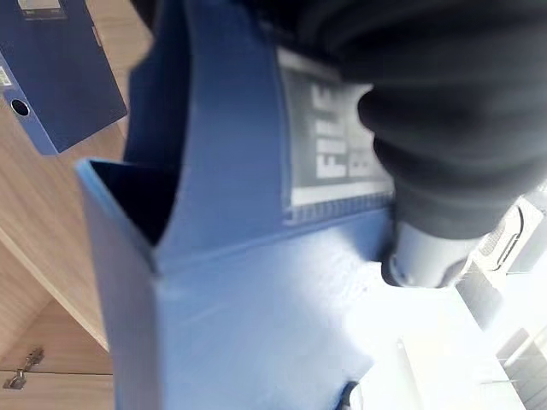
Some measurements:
Q1. How far does point x=373, y=85 lie from the point of view of this shot?
A1. 62 mm

Q2. How far are point x=204, y=359 and point x=434, y=78 from each other?
A2. 98 mm

Q3. Would you say point x=155, y=228 is behind point x=204, y=359, depth-wise, from the camera's view? Reply YES or NO.
A3. NO

Q4. What is the depth value of point x=272, y=380?
A4. 122 mm

Q5. What's the distance to point x=165, y=360 from the camera position?
A5. 78 mm

Q6. Range to point x=191, y=254?
A6. 65 mm

Q7. More than 40 mm between the camera and point x=434, y=78? Reply YES or NO.
A7. YES

